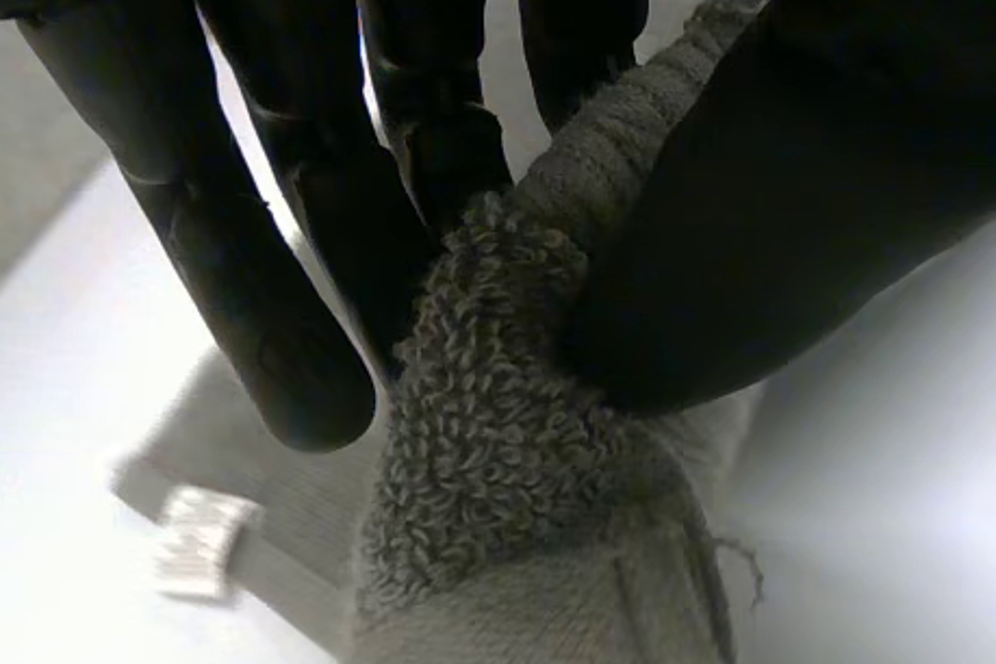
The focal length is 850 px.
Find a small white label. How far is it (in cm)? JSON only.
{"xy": [200, 526], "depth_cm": 37.5}
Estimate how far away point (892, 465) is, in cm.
27.4
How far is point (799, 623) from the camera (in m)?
0.262
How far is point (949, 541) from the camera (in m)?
0.258
